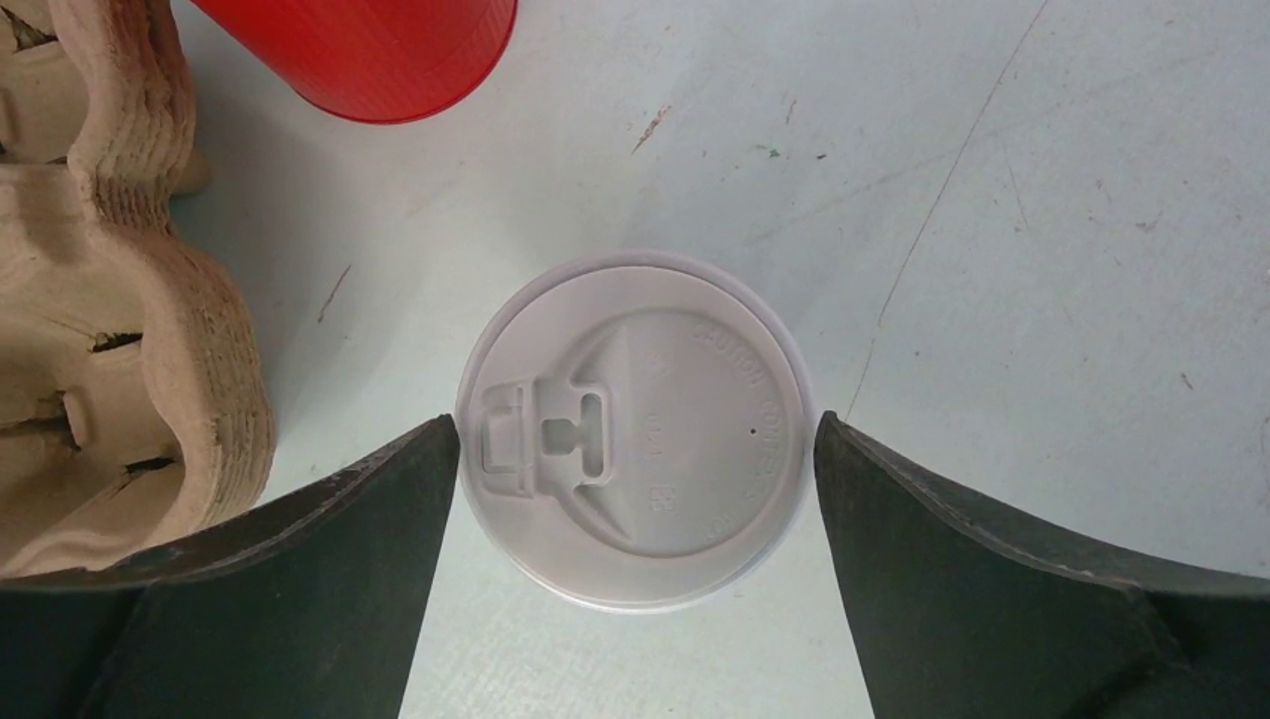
In this image, is the white lid narrower than 0.1 m?
yes
How far back from the lens is the white lid?
0.144 m
